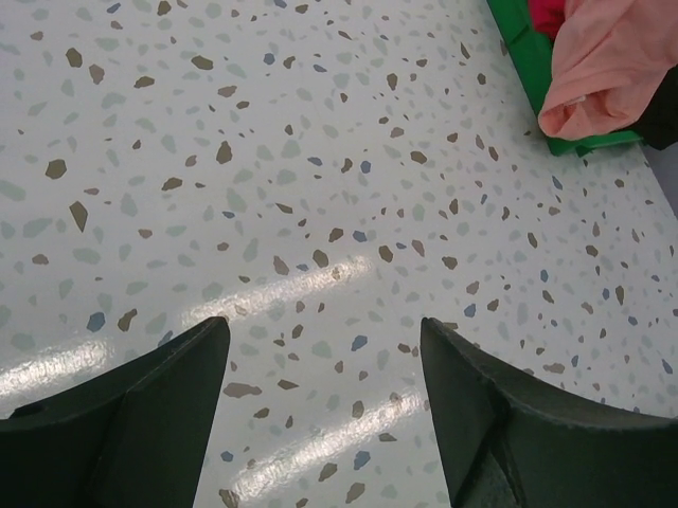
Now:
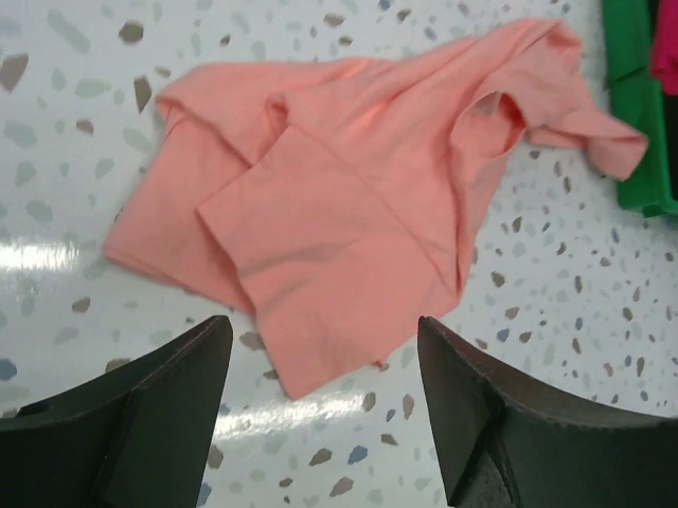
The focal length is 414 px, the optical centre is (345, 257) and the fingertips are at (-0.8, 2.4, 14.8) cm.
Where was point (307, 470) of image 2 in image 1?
[318, 486]
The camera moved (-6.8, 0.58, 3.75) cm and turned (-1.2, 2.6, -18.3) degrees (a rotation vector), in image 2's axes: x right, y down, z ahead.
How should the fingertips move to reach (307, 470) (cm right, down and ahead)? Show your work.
Match in image 1: (318, 486)
Lens distortion: small
Without the rotation = (318, 486) rotated by (1.2, -2.6, 18.3) degrees = (231, 454)
Shift in x = 231 - 307 = -76 px
Pixels from centre = 231 - 345 = -114 px
Depth = (focal length * move right - pixels from centre * move ahead) / shift = (414 * (-6.8) - (-114) * 3.75) / (-76) = (-2815.2 - (-427.5)) / (-76) = -2387.7 / (-76) = 31.4 cm
Right of the camera = (x - centre x) * depth / focal length = (307 - 345) * 31.4 / 414 = -2.9 cm
Down from the camera = (y - centre y) * depth / focal length = (470 - 257) * 31.4 / 414 = 16.2 cm
From the fingertips = (right, down, depth) - fingertips = (-2.9, 16.2, 31.4) - (-0.8, 2.4, 14.8) = (-2.1, 13.8, 16.6) cm
Would closing now pinch that exact spot? no
